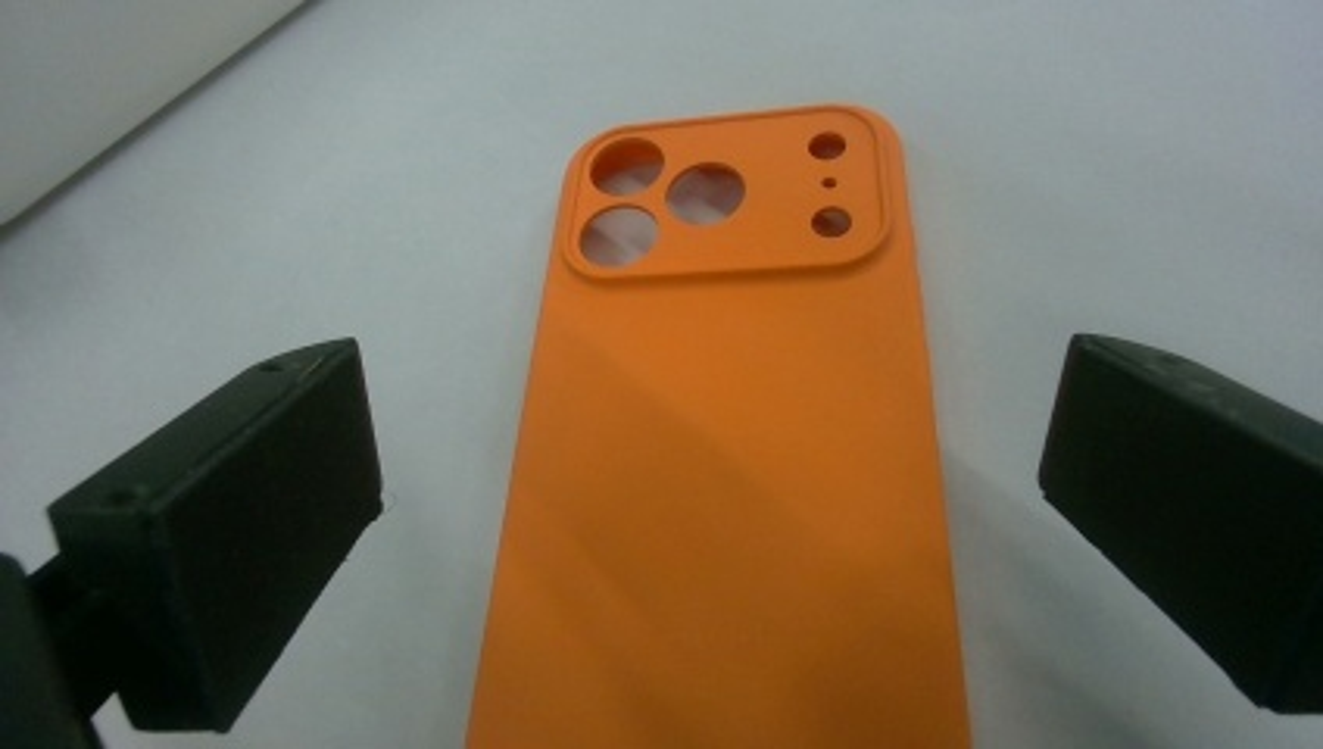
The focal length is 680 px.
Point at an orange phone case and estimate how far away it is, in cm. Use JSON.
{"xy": [722, 613], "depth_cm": 10.6}
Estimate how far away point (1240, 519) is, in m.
0.063
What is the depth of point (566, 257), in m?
0.143
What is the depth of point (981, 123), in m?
0.156
